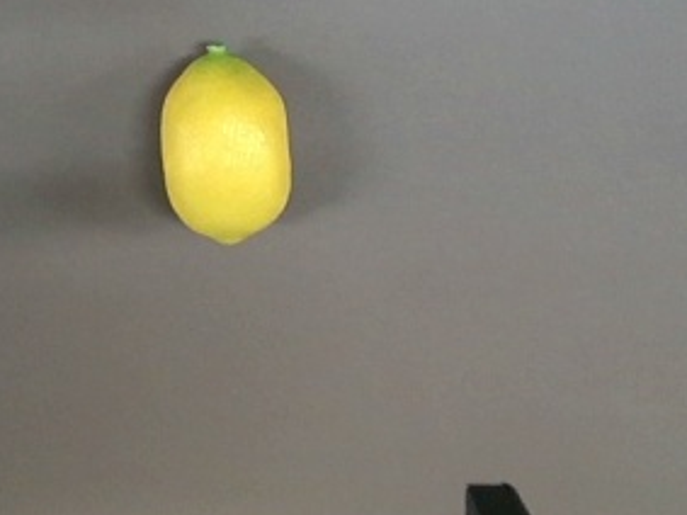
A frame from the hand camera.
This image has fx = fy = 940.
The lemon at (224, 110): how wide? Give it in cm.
My estimate is 5.7 centimeters.
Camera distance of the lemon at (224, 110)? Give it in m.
The camera is 0.414 meters from the lemon at (224, 110).
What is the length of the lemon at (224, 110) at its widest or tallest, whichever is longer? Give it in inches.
around 3.6 inches
